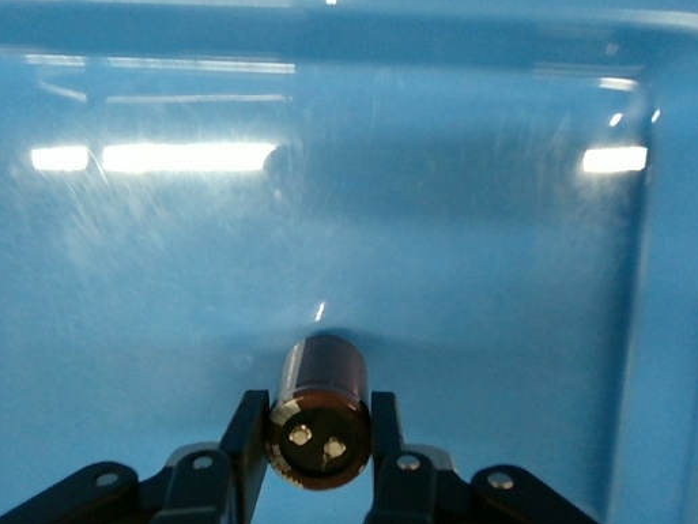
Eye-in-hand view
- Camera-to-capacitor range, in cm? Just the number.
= 15.0
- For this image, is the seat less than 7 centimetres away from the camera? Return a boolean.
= not in this picture
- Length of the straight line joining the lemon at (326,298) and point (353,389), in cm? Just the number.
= lemon not visible
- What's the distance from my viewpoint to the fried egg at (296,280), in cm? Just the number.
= not in this picture
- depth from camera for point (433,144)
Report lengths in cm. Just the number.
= 18.3
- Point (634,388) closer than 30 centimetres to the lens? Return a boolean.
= true
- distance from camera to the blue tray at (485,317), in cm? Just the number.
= 19.4
